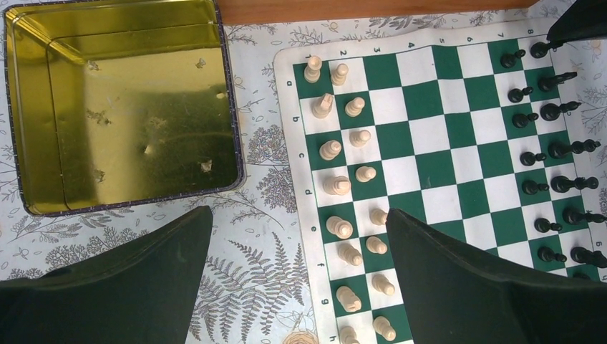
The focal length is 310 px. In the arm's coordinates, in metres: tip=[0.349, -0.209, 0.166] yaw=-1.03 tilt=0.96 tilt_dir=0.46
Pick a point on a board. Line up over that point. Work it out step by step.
Board: at (431, 80)
Going straight down, the gripper lands at: (284, 206)
Gap right in the image ~ 0.154 m
Gap up in the image ~ 0.135 m
Image right, in the arm's axes = (cos(yaw), sin(yaw)) = (cos(-1.03), sin(-1.03)) = (0.515, -0.857)
Image up, in the arm's axes = (-sin(yaw), cos(yaw)) = (0.857, 0.515)
Move = gap right * image right + gap up * image up = 0.154 * (0.515, -0.857) + 0.135 * (0.857, 0.515) = (0.195, -0.062) m
Goal = tip + move = (0.349, -0.209) + (0.195, -0.062) = (0.544, -0.271) m
Length of the move = sqrt(0.195**2 + (-0.062)**2) = 0.205 m
Lined up to begin with (within 0.02 m)? 0.205 >= 0.02, so no
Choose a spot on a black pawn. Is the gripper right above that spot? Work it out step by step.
Black pawn: at (521, 120)
Going straight down, the gripper lands at: (284, 206)
Gap right in the image ~ 0.256 m
Gap up in the image ~ 0.095 m
Image right, in the arm's axes = (cos(yaw), sin(yaw)) = (cos(-1.03), sin(-1.03)) = (0.515, -0.857)
Image up, in the arm's axes = (-sin(yaw), cos(yaw)) = (0.857, 0.515)
Move = gap right * image right + gap up * image up = 0.256 * (0.515, -0.857) + 0.095 * (0.857, 0.515) = (0.213, -0.170) m
Goal = tip + move = (0.349, -0.209) + (0.213, -0.170) = (0.562, -0.379) m
Length of the move = sqrt(0.213**2 + (-0.170)**2) = 0.273 m
Lined up (within 0.02 m)? 0.273 >= 0.02, so no
